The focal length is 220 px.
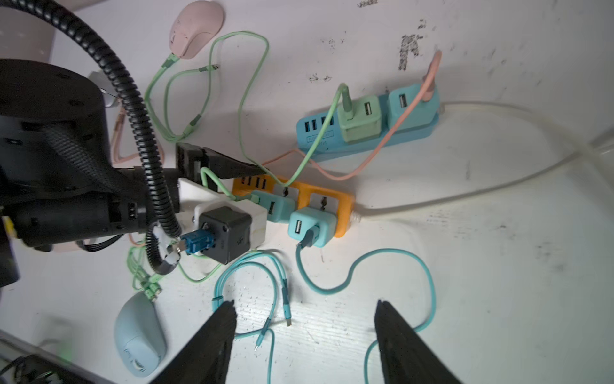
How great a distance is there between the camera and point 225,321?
0.279 feet

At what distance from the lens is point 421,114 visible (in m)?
0.197

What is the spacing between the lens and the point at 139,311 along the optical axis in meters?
0.330

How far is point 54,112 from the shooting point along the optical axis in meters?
0.123

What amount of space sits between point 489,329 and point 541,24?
31.1 centimetres

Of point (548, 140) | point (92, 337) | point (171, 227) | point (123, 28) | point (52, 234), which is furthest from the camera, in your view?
point (123, 28)

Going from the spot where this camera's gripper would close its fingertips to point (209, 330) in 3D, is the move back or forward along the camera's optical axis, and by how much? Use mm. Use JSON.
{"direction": "back", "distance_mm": 20}

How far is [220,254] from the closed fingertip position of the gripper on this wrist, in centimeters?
8.0

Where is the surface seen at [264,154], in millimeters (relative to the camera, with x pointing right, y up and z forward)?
(-60, 48, 320)

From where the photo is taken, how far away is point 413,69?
27.1cm

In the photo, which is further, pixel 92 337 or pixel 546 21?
pixel 92 337

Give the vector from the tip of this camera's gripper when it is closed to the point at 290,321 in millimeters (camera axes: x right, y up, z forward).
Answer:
(-19, -108, 183)

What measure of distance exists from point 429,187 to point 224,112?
12.50 inches

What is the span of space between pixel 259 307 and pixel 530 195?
0.335 m

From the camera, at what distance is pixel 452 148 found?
0.811 feet

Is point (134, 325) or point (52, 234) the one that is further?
point (134, 325)

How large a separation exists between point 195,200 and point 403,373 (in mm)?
188

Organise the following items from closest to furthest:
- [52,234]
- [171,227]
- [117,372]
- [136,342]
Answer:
1. [171,227]
2. [52,234]
3. [136,342]
4. [117,372]

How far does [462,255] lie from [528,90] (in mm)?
181

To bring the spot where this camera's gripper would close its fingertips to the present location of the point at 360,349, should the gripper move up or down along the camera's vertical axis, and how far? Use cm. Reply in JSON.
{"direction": "down", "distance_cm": 12.3}

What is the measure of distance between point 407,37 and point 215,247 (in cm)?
32.2

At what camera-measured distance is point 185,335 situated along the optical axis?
12.71 inches

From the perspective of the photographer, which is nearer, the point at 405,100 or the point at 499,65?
the point at 405,100

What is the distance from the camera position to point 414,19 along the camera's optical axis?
27.9 cm

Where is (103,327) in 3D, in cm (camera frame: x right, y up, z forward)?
(-35.1, -22.4, 37.4)

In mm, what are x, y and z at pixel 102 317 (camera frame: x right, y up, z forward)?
(-357, -209, 378)

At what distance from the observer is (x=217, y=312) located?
8.3 centimetres
